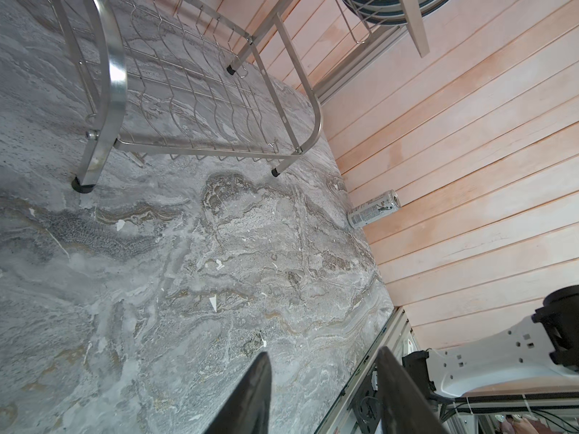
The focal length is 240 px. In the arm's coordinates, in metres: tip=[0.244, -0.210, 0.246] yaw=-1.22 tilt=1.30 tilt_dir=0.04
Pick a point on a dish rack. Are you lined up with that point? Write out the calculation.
Dish rack: pixel (175, 101)
Where the gripper would land if lowered vertically: (119, 408)
Offset right in the picture ≈ -0.095 m, after correcting for the viewing angle (in raw pixels, the point is right of the landing spot)
Offset up in the picture ≈ 0.363 m
Picture right, in the arm's axes = (cos(yaw), sin(yaw)) = (cos(-1.22), sin(-1.22)) = (0.344, -0.939)
Picture up, in the arm's axes = (-sin(yaw), cos(yaw)) = (0.939, 0.344)
Move = offset right · picture right + offset up · picture up = -0.095 · (0.344, -0.939) + 0.363 · (0.939, 0.344) = (0.308, 0.214) m
Target = tip + move = (0.244, -0.210) + (0.308, 0.214) = (0.552, 0.004) m
Length of the move = √(0.308² + 0.214²) = 0.375 m
Lined up (within 0.02 m)? 0.375 ≥ 0.02, so no
